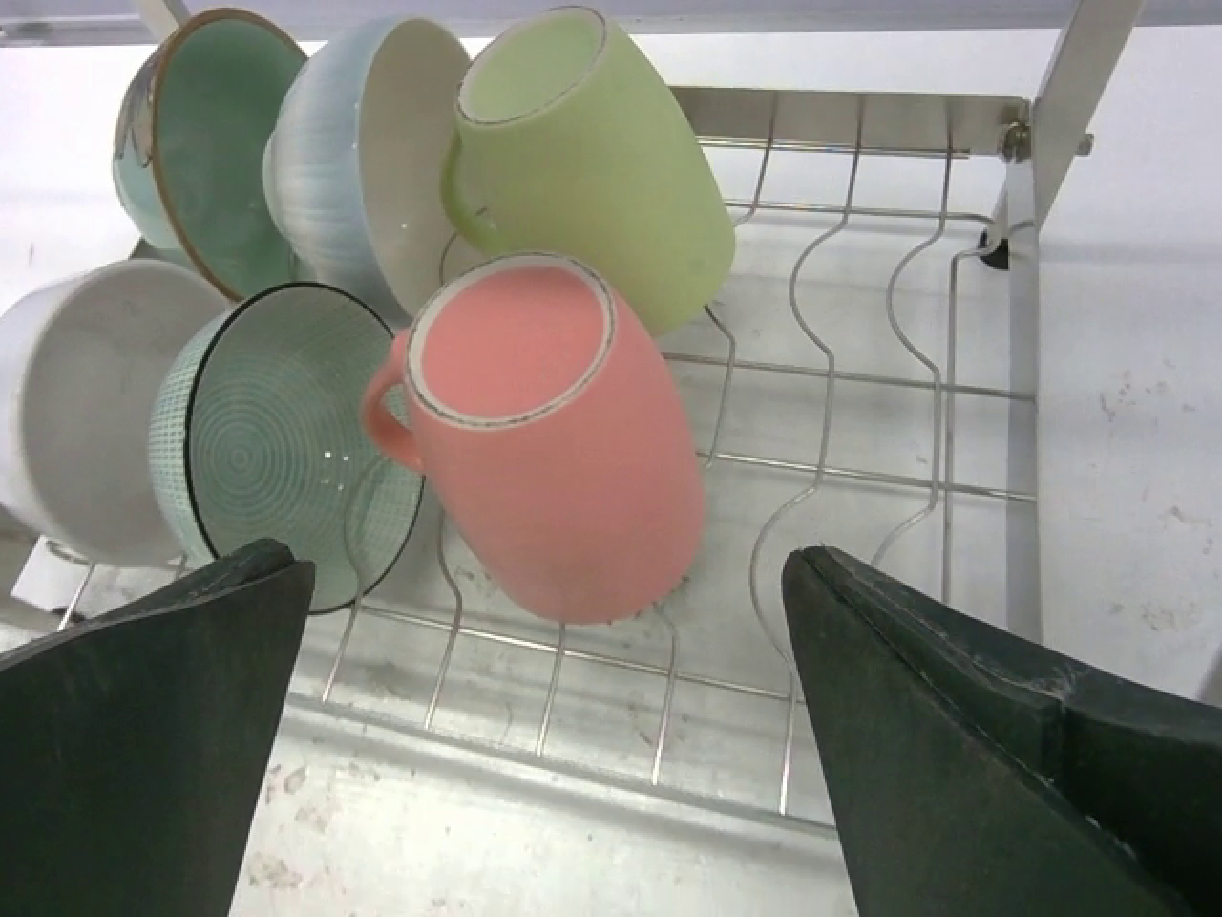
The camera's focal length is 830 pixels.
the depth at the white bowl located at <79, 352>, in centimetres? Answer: 26.4 cm
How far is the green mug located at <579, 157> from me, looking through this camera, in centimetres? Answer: 26.6 cm
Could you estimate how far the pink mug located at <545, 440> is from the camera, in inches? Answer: 8.0 in
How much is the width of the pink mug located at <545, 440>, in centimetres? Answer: 7.4 cm
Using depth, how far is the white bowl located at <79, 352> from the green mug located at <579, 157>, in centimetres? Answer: 17.2 cm
